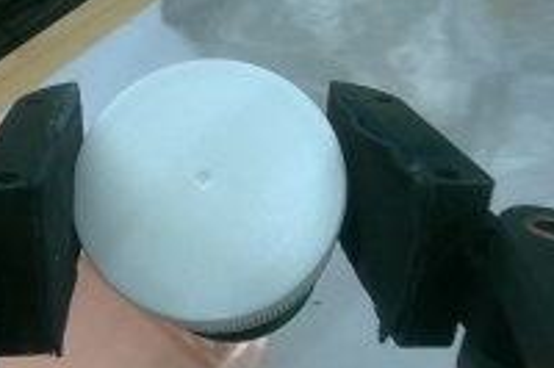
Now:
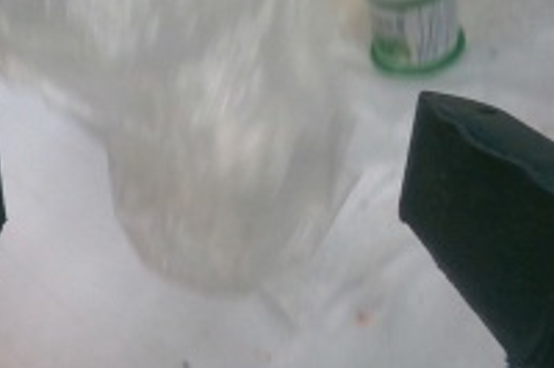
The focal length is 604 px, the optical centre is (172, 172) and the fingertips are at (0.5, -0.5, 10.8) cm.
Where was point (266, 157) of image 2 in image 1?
[452, 104]
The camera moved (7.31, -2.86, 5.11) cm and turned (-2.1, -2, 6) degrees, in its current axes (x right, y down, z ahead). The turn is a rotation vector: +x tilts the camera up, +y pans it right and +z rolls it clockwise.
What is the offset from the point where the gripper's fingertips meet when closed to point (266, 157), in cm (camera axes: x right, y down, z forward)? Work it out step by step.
Same point in image 1: (452, 104)
Lens distortion: small
Corrected for the turn = (452, 104) rotated by (2.1, 2, -6) degrees = (470, 49)
Shift in x = 470 − 266 = 204 px
Pixels from centre = 470 − 172 = 298 px
Depth = (focal length × move right − pixels from centre × move ahead) ÷ shift = (604 × 7.31 − 298 × 5.11) ÷ 204 = (4415.24 − 1522.78) ÷ 204 = 2892.46 ÷ 204 = 14.2 cm
Right of the camera = (x − centre x) × depth ÷ focal length = (266 − 172) × 14.2 ÷ 604 = 2.2 cm
Down from the camera = (y − centre y) × depth ÷ focal length = (157 − 172) × 14.2 ÷ 604 = -0.4 cm
From the fingertips = (right, down, depth) − fingertips = (2.2, -0.4, 14.2) − (0.5, -0.5, 10.8) = (1.7, 0.1, 3.4) cm
Would the fingertips close on that exact spot? no
